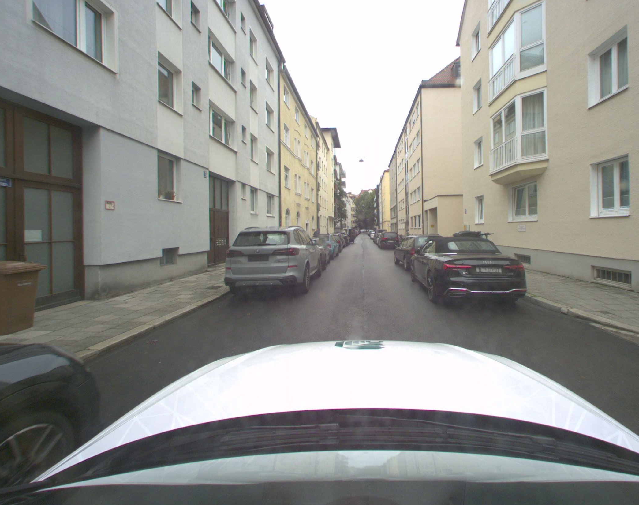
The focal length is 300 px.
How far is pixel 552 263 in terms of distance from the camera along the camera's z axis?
8380 millimetres

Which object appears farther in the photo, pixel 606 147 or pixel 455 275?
pixel 606 147

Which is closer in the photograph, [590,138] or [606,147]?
[606,147]

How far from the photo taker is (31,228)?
6.34m

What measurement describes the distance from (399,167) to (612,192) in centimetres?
4052

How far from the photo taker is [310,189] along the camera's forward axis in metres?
33.5

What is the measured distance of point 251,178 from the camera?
1578 centimetres

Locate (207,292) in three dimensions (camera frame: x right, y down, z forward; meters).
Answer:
(-2.80, 0.98, 8.13)

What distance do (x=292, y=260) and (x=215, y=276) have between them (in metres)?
4.42

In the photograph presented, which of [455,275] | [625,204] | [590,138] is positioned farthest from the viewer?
[590,138]

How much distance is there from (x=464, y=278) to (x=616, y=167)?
495 cm

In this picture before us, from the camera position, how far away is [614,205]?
6.13 metres

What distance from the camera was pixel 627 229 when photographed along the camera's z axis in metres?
5.74

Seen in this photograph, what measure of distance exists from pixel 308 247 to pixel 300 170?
20.3 meters

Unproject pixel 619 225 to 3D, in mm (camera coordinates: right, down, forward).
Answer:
(6816, -575, 5928)

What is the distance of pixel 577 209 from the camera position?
7.20 m

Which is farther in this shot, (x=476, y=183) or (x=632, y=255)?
(x=476, y=183)

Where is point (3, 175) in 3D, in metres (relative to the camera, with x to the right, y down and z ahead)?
(-5.37, -1.34, 5.73)

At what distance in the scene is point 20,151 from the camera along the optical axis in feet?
19.7

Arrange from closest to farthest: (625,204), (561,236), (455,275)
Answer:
(455,275) < (625,204) < (561,236)

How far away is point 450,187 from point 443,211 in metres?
5.87

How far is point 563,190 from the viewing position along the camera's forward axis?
7.68 meters

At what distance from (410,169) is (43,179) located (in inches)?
1264
